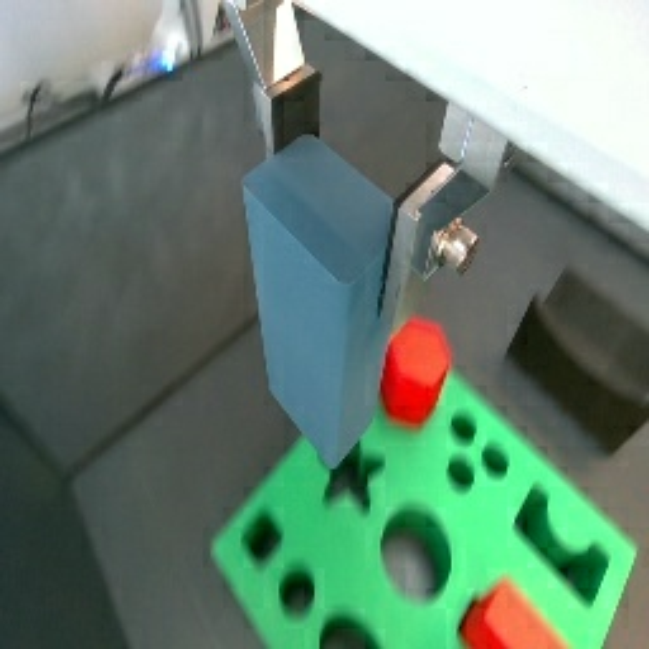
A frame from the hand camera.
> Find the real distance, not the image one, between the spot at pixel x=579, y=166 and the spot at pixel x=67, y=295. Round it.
41 centimetres
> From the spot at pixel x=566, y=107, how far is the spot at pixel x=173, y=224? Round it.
40 centimetres
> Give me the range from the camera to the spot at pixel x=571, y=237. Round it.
52 centimetres
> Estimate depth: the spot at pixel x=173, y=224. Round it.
41 centimetres
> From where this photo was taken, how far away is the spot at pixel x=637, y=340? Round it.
41 centimetres
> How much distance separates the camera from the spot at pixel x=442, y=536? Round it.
31 centimetres
